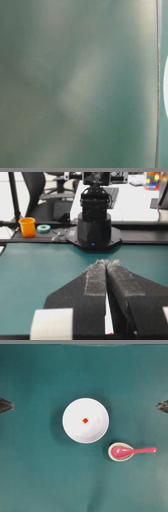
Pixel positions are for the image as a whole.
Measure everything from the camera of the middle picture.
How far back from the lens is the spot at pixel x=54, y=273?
The spot at pixel x=54, y=273 sits about 683 mm away.
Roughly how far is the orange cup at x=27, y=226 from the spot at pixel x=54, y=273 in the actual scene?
approx 284 mm
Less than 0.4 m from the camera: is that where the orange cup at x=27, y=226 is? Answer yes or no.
no
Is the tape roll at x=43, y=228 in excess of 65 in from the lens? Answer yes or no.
no
